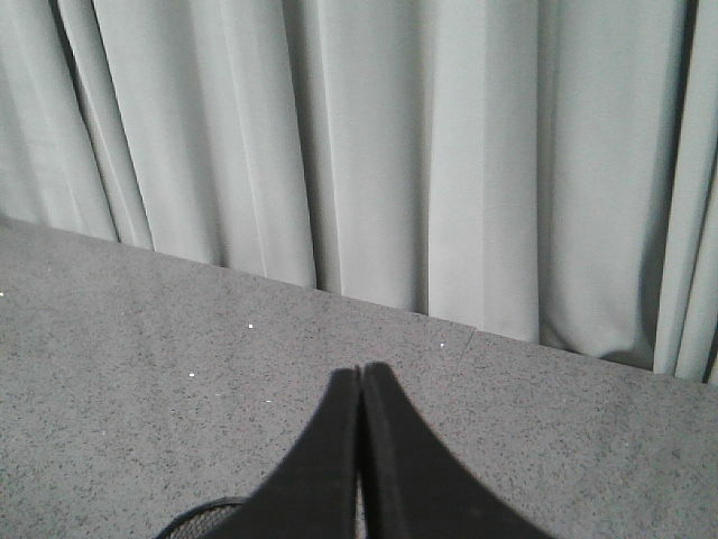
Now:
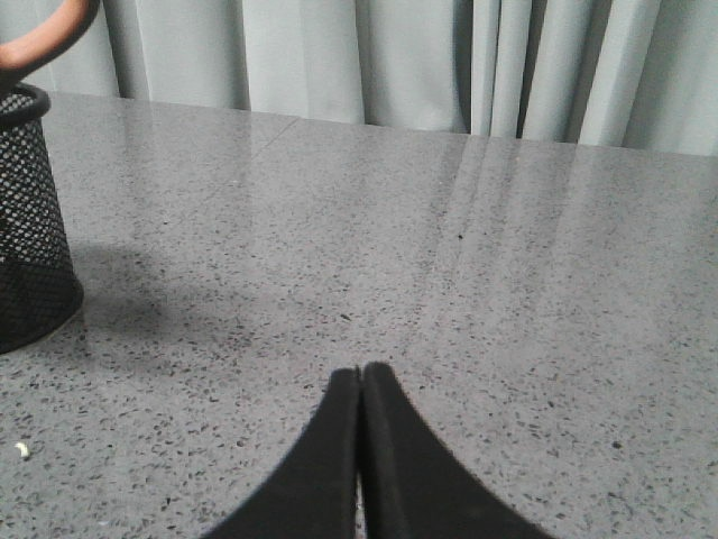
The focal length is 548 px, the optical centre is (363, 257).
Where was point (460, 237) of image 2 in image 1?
out of view
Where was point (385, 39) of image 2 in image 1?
[566, 265]
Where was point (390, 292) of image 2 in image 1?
out of view
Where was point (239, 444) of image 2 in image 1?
out of view
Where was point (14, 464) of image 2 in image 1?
out of view
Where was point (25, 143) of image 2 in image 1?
out of view
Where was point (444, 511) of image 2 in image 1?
on the gripper
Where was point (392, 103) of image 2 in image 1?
[569, 318]
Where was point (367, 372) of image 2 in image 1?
on the gripper
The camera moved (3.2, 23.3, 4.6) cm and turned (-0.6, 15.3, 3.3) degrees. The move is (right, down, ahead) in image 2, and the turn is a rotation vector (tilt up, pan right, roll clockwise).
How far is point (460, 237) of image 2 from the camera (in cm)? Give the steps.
Same point in image 1: out of view, so can't triangulate
Depth by eye ~ 36.1 cm
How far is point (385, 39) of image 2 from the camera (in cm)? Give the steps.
Same point in image 1: (566, 265)
Lens distortion: small
Corrected for the turn = (566, 265) rotated by (0.6, -15.3, -3.3) degrees = (411, 252)
Parallax in y = 252 - 39 = 213 px
Pixels from centre = 252 - 257 = -5 px
Depth = (focal length * move down - pixels from centre * move ahead) / parallax = (548 * 23.3 - (-5) * 4.6) / 213 = (12768.4 - (-23)) / 213 = 12791.4 / 213 = 60.1 cm
